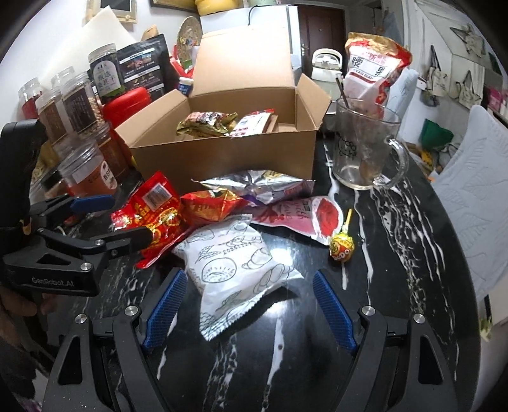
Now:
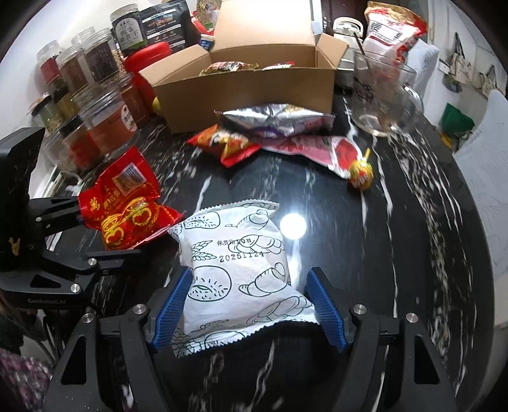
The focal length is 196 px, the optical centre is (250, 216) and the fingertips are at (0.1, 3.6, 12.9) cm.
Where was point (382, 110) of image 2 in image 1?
[364, 156]
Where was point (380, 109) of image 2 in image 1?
[363, 155]
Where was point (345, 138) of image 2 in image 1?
[326, 197]
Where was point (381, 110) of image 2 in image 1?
[363, 156]
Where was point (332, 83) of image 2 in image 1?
[314, 142]
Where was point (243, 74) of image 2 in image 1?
[221, 141]
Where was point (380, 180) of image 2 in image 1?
[362, 245]
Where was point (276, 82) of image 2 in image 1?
[255, 148]
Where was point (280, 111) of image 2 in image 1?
[259, 178]
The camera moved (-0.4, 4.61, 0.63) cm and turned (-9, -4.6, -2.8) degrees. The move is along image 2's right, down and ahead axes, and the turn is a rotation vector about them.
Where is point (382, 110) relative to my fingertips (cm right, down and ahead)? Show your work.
In image 1: (364, 156)
Lens distortion: too large to triangulate
Depth ≈ 17.5 cm
Right of the camera ≈ 16.4 cm
Down from the camera ≈ -13.1 cm
Offset = (right, down, depth) - fingertips = (16.4, -13.1, 17.5) - (0.1, 3.6, 12.9) = (16.3, -16.7, 4.6) cm
Between the fingers? no
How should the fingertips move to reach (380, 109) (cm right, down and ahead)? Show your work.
In image 1: (363, 155)
Lens distortion: too large to triangulate
Depth ≈ 17.5 cm
Right of the camera ≈ 16.2 cm
Down from the camera ≈ -13.2 cm
Offset = (right, down, depth) - fingertips = (16.2, -13.2, 17.5) - (0.1, 3.6, 12.9) = (16.1, -16.8, 4.6) cm
Between the fingers? no
